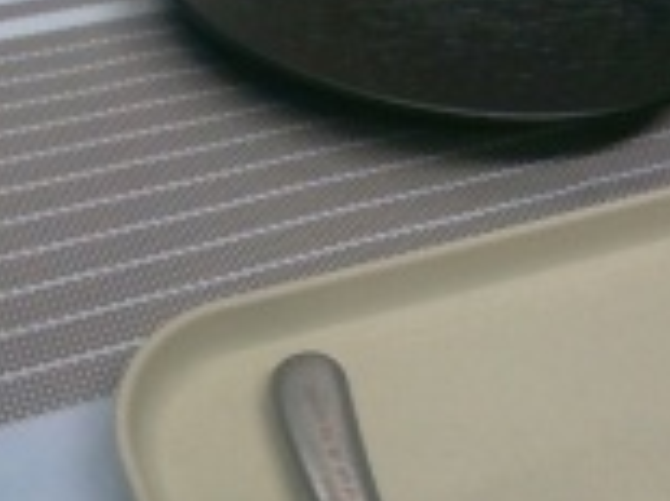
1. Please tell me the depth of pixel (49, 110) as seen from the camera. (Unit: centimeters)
27.6 cm
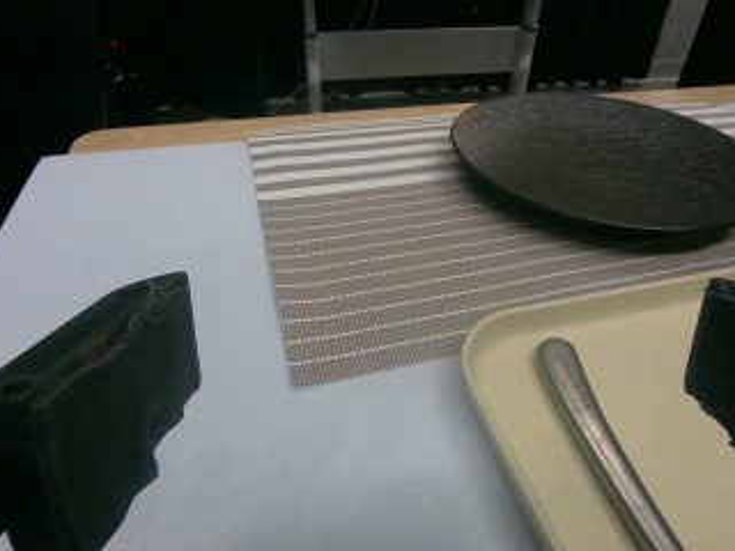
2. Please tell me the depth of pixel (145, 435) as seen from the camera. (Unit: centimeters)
7.6 cm
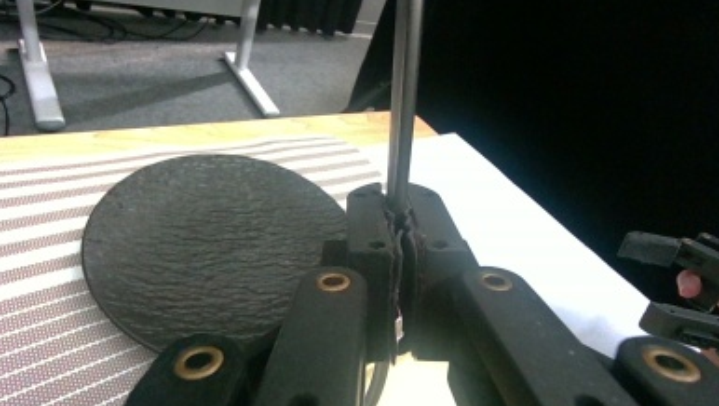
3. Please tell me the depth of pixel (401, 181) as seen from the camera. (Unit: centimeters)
10.0 cm
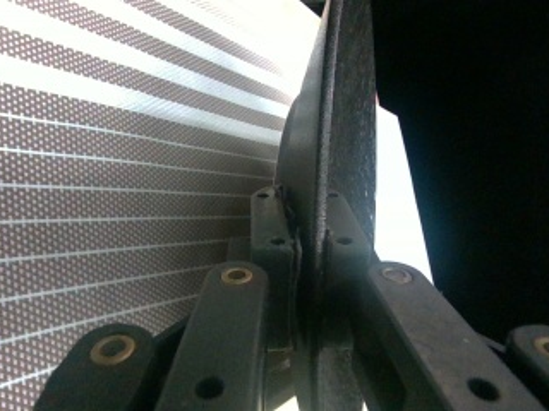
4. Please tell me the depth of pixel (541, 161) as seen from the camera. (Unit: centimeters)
97.8 cm
